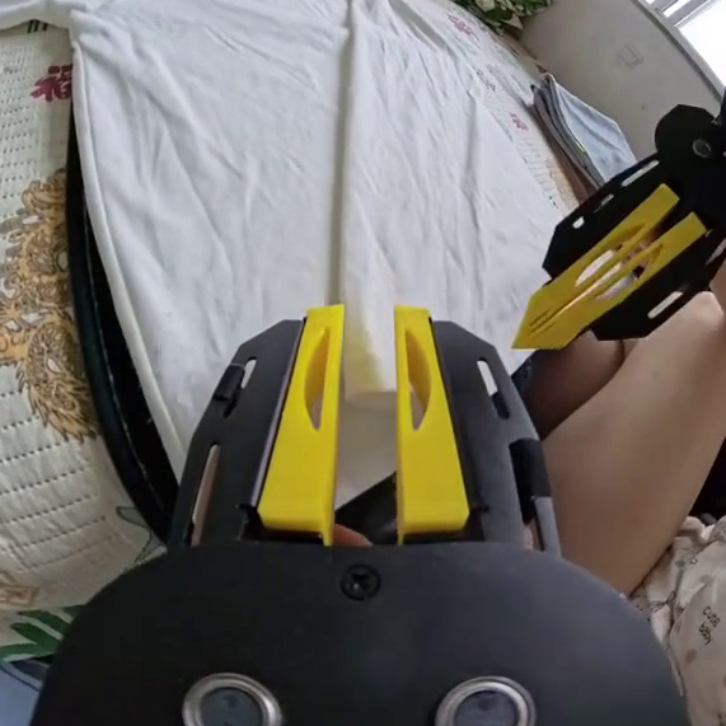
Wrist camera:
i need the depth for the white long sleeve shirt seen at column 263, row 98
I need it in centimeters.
The depth is 24.7 cm.
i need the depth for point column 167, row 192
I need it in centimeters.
The depth is 18.9 cm.
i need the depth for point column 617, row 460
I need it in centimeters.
The depth is 31.9 cm.
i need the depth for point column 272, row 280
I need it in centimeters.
The depth is 21.7 cm.
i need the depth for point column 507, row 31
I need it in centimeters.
The depth is 113.2 cm.
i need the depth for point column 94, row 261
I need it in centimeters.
The depth is 16.5 cm.
